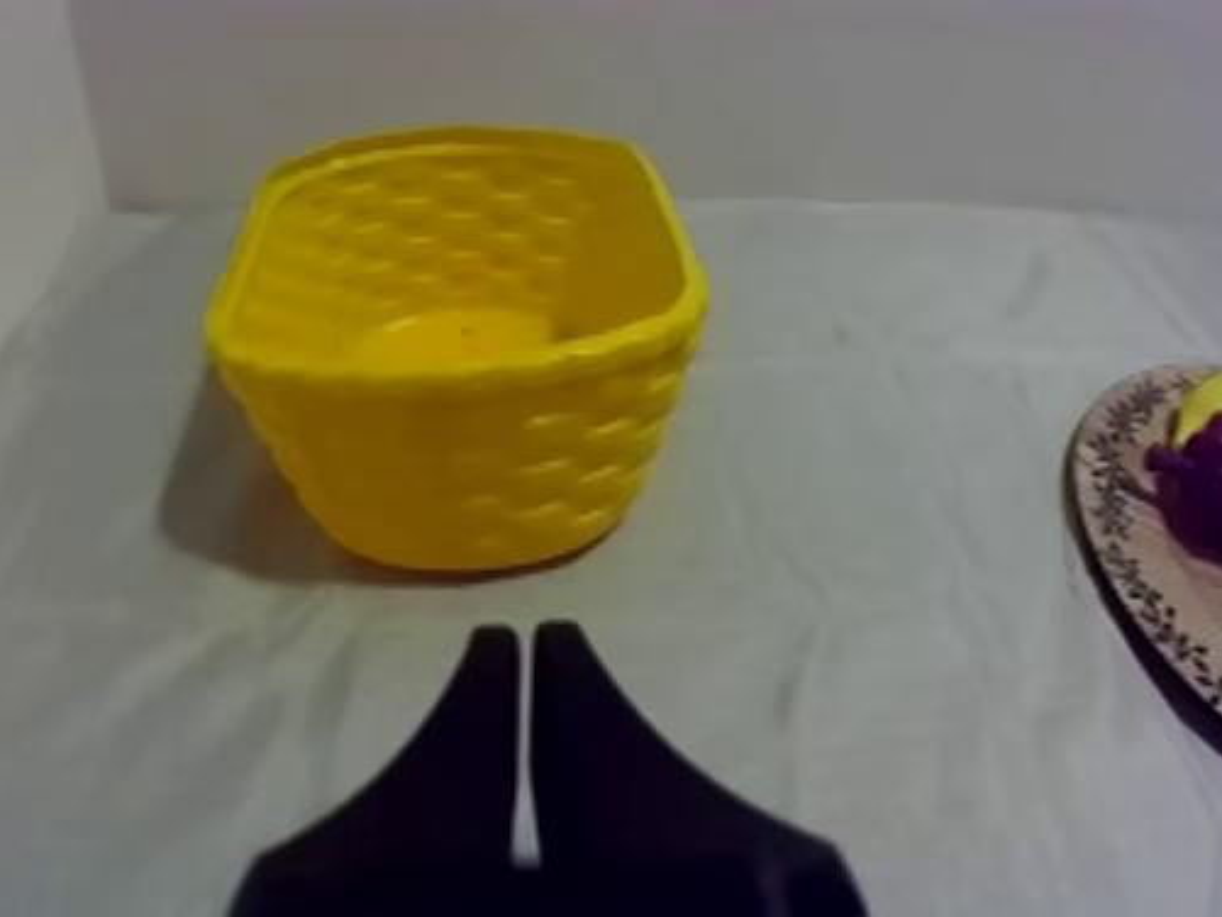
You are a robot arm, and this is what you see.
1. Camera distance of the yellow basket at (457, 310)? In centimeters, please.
54.0
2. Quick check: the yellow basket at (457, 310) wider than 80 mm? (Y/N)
Y
